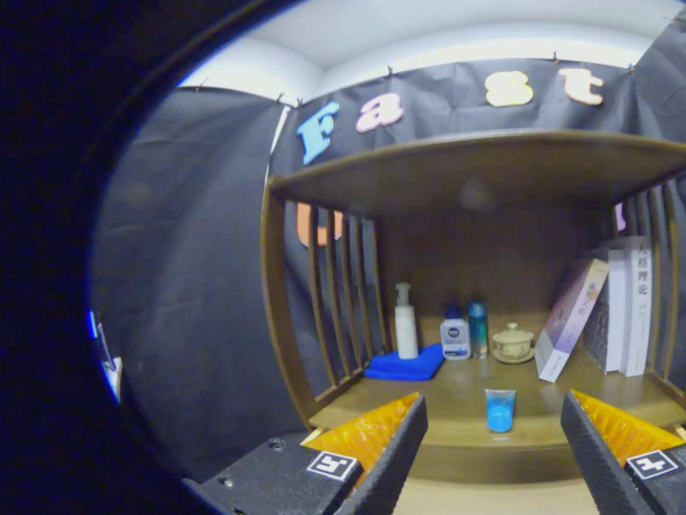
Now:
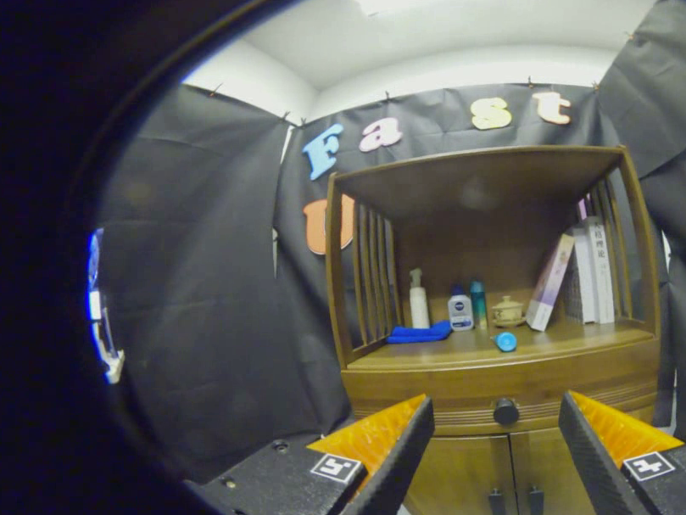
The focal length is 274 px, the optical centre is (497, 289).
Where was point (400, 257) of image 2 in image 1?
[385, 267]
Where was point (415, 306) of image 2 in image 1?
[400, 329]
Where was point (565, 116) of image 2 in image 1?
[596, 96]
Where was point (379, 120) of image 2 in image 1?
[379, 97]
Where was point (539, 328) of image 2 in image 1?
[549, 379]
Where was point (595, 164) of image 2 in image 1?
[650, 165]
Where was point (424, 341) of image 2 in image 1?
[407, 380]
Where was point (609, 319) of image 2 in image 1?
[638, 371]
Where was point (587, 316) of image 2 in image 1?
[611, 364]
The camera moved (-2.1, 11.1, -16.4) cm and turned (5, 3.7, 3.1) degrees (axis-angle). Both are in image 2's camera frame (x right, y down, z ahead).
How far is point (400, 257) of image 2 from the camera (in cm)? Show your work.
In image 1: (385, 267)
Lens distortion: too large to triangulate
Depth ≈ 75.2 cm
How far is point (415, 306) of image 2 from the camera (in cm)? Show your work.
In image 1: (400, 329)
Lens distortion: too large to triangulate
Depth ≈ 70.5 cm
